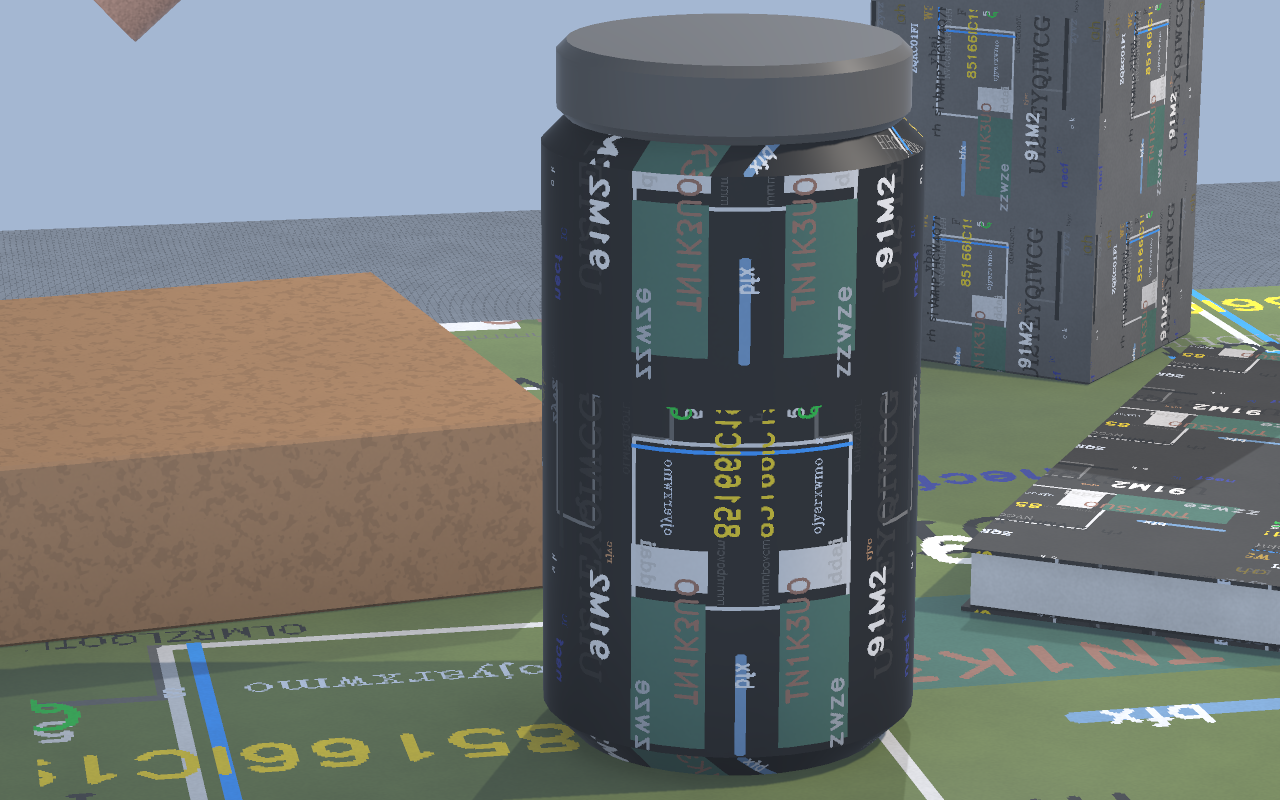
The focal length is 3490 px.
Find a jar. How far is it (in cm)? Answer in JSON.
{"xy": [731, 389], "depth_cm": 65.9}
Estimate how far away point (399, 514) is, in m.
0.783
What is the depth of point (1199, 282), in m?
5.047
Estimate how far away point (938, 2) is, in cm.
97.9
